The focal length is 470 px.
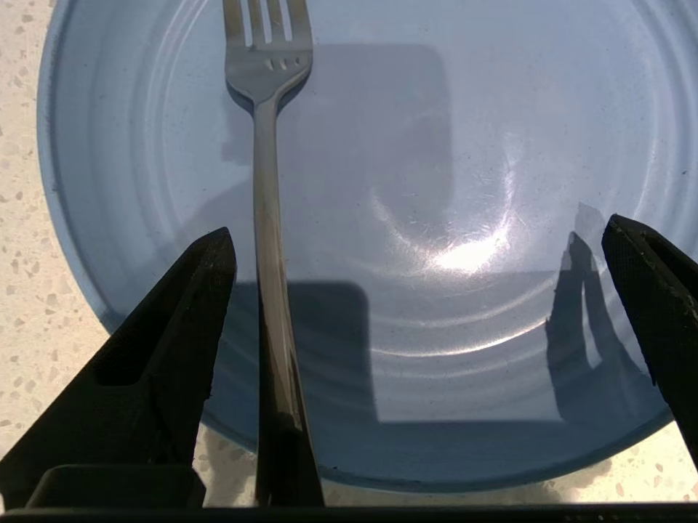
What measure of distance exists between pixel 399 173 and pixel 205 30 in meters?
0.072

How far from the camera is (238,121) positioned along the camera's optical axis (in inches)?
5.51

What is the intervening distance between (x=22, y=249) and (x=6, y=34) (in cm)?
7.2

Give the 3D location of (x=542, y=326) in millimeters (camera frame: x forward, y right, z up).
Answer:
(125, 52, -18)

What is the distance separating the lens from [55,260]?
145 mm

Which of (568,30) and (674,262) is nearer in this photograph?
(674,262)

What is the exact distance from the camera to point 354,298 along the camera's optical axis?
0.425 feet

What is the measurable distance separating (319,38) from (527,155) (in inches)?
2.76

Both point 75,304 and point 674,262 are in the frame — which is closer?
point 674,262

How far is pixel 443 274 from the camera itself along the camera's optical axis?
0.428 feet

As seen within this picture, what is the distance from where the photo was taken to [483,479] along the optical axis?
0.101m

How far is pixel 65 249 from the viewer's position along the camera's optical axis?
0.118 meters

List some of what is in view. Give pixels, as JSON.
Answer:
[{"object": "slim grey metal fork", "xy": [267, 239]}]

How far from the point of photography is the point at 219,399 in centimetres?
11.5

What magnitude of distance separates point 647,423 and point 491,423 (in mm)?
35

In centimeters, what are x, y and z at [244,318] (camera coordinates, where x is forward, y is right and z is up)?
(12.9, -2.8, -1.6)

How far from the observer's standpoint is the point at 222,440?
132 millimetres
